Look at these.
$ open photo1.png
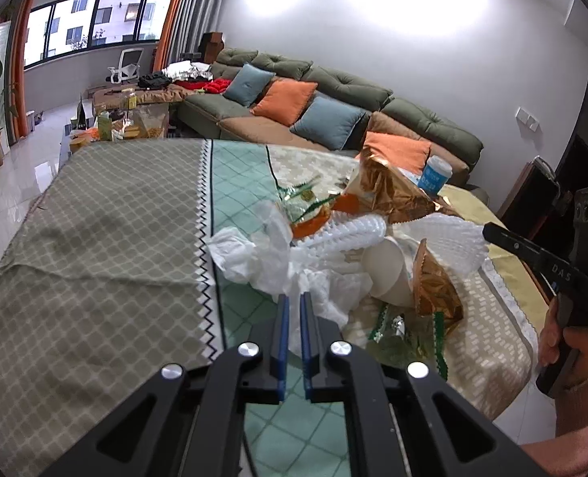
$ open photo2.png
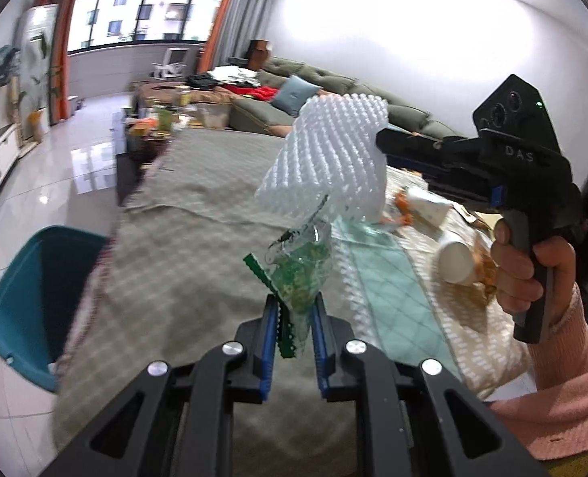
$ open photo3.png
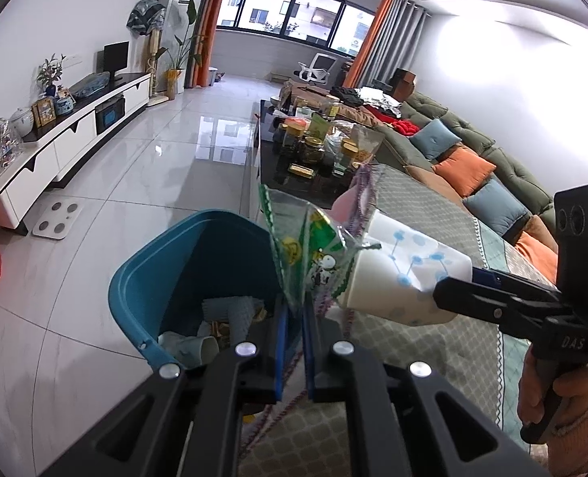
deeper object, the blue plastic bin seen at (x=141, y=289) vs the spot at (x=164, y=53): the spot at (x=164, y=53)
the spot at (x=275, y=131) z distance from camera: 46 inches
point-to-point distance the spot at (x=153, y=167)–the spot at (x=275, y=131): 33 inches
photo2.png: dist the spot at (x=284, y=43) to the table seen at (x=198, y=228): 137 inches
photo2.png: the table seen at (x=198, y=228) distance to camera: 8 inches
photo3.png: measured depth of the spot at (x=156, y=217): 44 inches
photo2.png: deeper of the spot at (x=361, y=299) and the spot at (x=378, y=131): the spot at (x=361, y=299)
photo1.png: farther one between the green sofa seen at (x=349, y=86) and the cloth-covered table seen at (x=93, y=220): the green sofa
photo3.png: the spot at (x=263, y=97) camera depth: 116 inches
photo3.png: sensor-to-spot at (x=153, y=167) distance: 54 inches
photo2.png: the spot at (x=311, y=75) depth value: 80 inches
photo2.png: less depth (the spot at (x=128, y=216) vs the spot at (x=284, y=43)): the spot at (x=128, y=216)
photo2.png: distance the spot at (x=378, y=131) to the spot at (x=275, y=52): 140 inches
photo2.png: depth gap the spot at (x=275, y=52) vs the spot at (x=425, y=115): 48 inches
